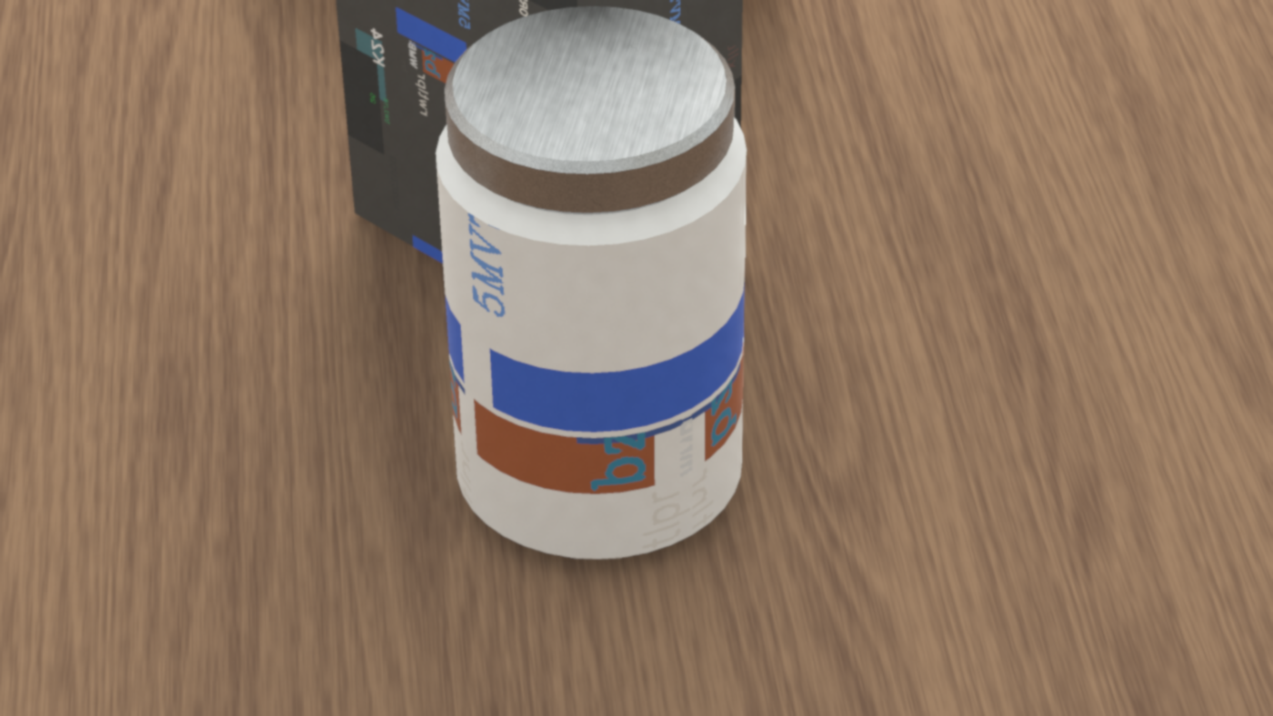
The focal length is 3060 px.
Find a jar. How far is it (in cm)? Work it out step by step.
Location: (594, 280)
Endpoints: (445, 283), (744, 283)
Apparent span = 744 - 445 = 299 px
True span ≈ 7.1 cm
Distance = focal length × true span / apparent span = 3060 × 7.1 / 299 = 72.7 cm
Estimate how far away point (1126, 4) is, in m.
0.96
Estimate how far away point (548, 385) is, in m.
0.72
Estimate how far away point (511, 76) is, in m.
0.71
